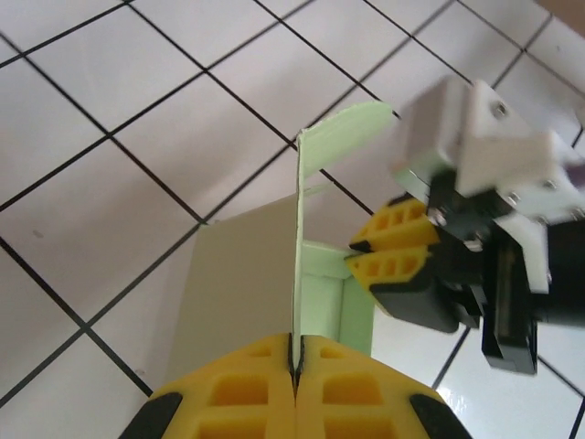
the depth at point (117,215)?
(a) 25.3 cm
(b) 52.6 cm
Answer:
(a)
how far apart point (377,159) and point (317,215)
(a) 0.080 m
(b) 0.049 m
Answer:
(a)
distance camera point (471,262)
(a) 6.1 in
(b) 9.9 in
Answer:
(a)
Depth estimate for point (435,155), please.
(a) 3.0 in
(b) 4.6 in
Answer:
(b)
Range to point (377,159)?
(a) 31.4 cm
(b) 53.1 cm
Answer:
(a)
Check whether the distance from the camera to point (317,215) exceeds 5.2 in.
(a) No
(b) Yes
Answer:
(b)
